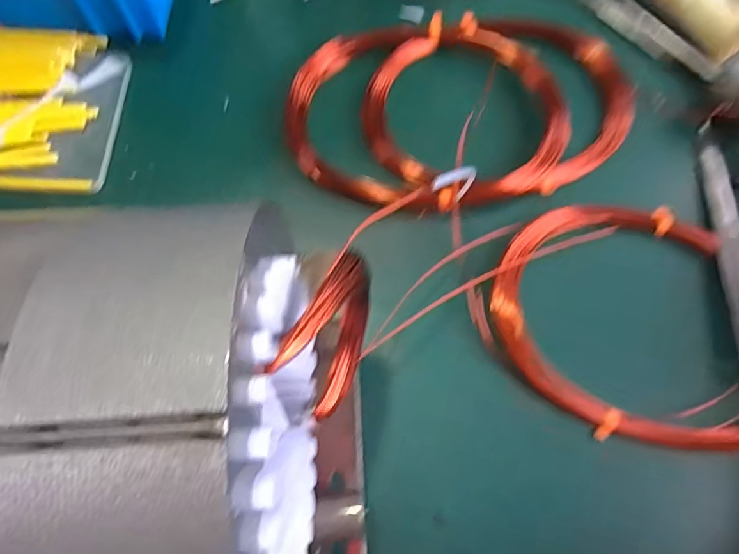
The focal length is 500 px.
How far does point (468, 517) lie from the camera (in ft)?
0.96

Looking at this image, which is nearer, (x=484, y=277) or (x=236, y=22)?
(x=484, y=277)

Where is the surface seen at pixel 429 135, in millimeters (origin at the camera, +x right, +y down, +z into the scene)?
(49, -112, 395)

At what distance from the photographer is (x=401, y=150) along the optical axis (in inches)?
15.35

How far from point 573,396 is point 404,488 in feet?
0.40

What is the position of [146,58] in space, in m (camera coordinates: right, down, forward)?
(-0.174, -0.172, 0.407)

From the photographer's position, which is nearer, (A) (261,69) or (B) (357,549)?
(B) (357,549)

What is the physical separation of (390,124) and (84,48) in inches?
9.73

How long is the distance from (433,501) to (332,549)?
6.9cm

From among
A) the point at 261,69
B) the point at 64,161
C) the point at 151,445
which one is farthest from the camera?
the point at 261,69

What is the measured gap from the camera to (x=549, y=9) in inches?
17.23

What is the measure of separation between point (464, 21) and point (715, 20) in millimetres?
202

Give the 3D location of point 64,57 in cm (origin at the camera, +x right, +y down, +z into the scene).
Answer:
(-23.0, -16.6, 39.6)

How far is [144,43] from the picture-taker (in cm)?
41.0

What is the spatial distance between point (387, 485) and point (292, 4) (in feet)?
1.28

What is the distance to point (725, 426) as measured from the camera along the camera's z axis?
299 mm

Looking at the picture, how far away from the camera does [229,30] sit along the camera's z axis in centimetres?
42.0

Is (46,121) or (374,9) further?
(374,9)

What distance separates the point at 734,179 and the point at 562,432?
248 mm

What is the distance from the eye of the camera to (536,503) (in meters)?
0.29

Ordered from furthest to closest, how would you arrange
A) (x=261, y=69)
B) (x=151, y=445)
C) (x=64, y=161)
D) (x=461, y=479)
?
(x=261, y=69), (x=64, y=161), (x=461, y=479), (x=151, y=445)

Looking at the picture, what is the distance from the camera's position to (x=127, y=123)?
38.7 cm

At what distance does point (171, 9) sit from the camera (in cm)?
42.3
